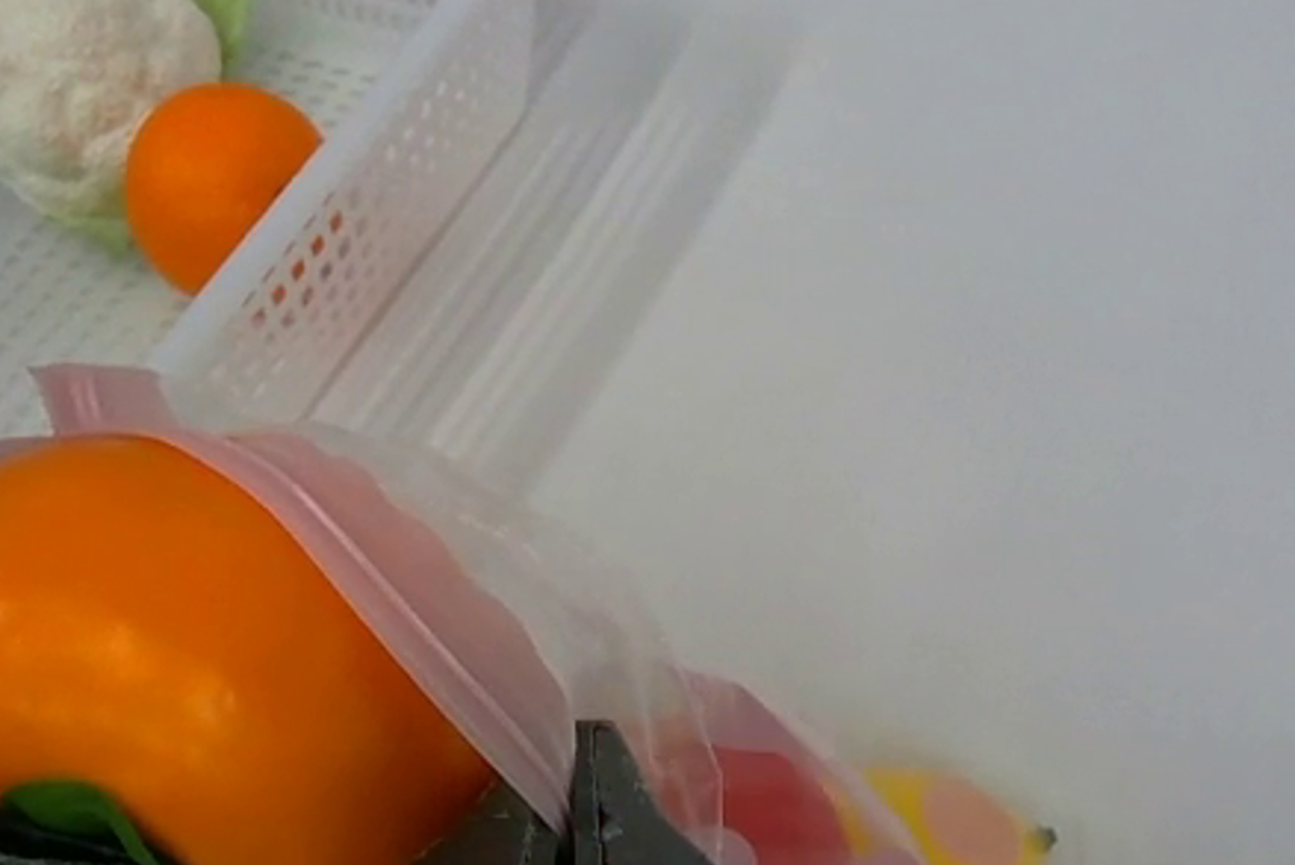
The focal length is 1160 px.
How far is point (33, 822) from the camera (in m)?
0.115
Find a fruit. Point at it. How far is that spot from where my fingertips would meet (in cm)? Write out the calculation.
Where the fingertips would meet: at (569, 745), depth ≈ 14.9 cm
Fruit: at (216, 152), depth ≈ 38.9 cm
Ahead = object depth − fingertip depth = 38.9 − 14.9 = 24.0 cm
Right of the fingertips ≈ -12.5 cm
Down from the fingertips ≈ -16.8 cm
Distance = √(ahead² + right² + down²) = √(24.0² + (-12.5)² + (-16.8)²) = 31.9 cm
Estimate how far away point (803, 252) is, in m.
0.417
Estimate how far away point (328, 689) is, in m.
0.118
